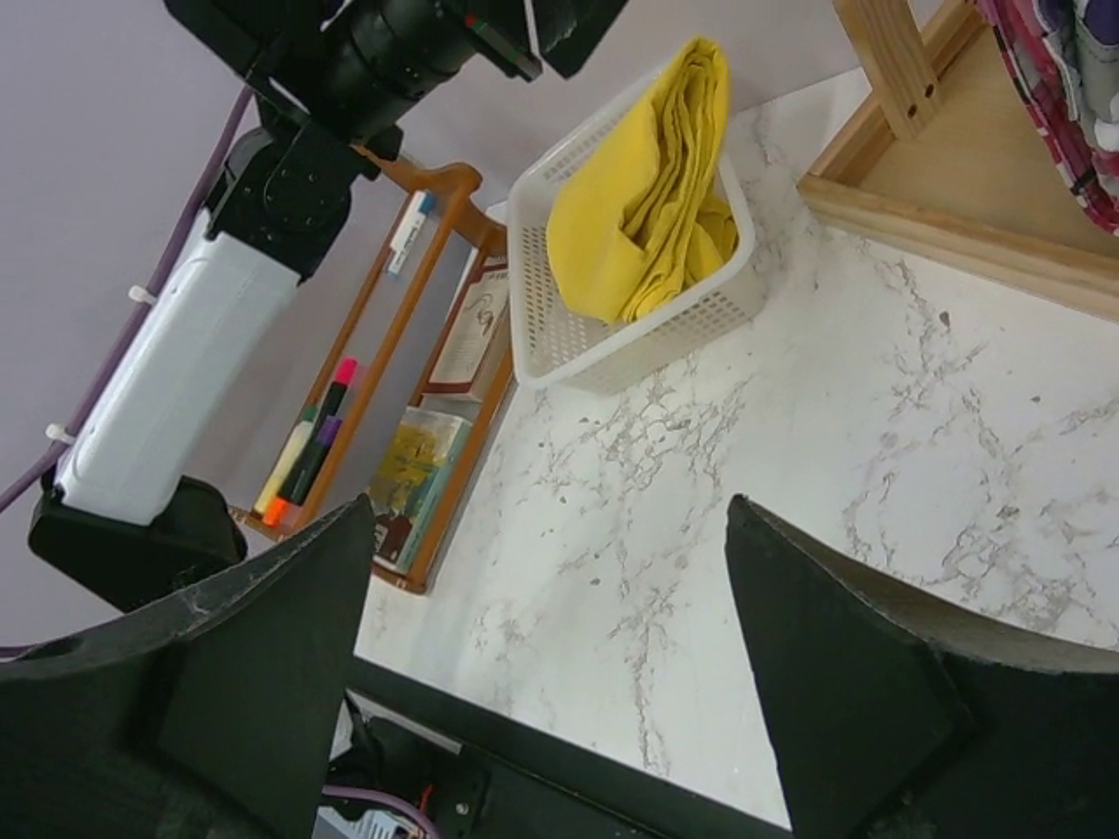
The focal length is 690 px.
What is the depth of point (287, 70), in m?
0.35
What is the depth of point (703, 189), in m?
0.61
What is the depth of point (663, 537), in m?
0.62
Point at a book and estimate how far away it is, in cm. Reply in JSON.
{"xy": [406, 490], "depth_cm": 84.0}
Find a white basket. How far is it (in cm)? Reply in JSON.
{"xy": [584, 357], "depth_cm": 62.7}
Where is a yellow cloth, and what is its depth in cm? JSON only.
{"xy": [639, 228], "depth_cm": 59.4}
